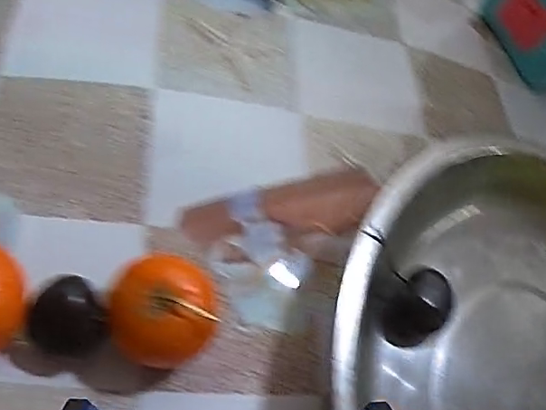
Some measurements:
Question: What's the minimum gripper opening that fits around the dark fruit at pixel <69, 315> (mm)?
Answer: 27

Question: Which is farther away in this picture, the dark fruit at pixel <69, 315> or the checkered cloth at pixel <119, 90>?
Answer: checkered cloth

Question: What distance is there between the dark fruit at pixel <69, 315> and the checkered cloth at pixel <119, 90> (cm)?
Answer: 10

